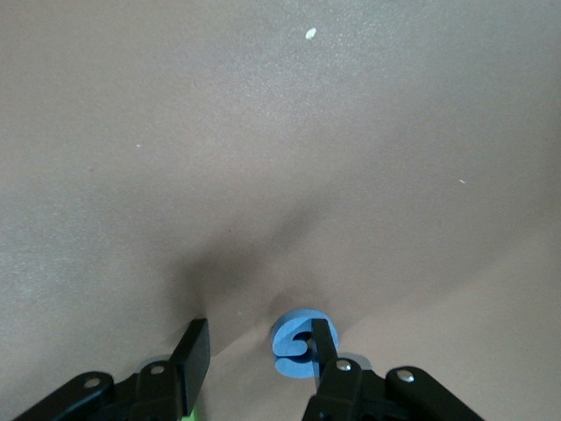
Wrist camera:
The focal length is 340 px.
Q1. how far the spot at column 36, row 252 from the round blue letter @ column 294, row 346
Use centimeters.
A1. 11.8 centimeters

Q2. Tell me the distance between the camera and the round blue letter @ column 294, row 346. Use centimeters.
A2. 15.8 centimeters

Q3. The spot at column 61, row 91: more than 10 centimeters from the lens or not? Write 1 for yes and 0 for no.
A3. 1

Q4. Is the distance from the camera to the spot at column 413, row 42 greater than the distance to the spot at column 542, row 296? Write 1 for yes and 0 for no.
A4. 0

Q5. I'd like the distance from the camera to the spot at column 501, row 110. Use centimeters.
A5. 16.0 centimeters

Q6. How distant is the spot at column 440, row 18 from the spot at column 542, row 296 (centimeters)?
A6. 15.3 centimeters

Q7. Where along the depth axis is the spot at column 443, row 358, counting from the camera (centimeters)?
A7. 17.9 centimeters

